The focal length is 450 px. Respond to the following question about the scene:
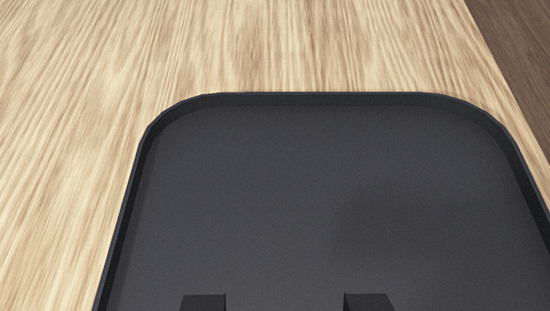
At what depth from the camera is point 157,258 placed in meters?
0.26

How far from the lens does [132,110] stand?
1.150 feet

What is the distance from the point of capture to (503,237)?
27.0cm

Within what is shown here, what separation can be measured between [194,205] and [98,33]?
23.3 centimetres

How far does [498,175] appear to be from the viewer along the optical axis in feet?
0.99

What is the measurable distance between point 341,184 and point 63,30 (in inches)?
12.28

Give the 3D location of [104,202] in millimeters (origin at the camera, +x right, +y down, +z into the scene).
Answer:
(-112, 31, 291)

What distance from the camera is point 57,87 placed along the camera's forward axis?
14.57 inches

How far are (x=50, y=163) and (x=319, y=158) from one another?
19.1 cm

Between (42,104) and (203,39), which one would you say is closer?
(42,104)

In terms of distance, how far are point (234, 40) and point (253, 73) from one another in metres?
0.05

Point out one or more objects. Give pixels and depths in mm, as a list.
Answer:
- tray (340, 225): 276 mm

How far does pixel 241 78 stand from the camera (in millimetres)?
376

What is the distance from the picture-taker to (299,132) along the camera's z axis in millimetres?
329

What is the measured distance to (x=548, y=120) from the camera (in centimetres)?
163.8

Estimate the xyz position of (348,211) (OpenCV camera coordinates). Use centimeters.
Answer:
(4.6, 3.5, 28.3)
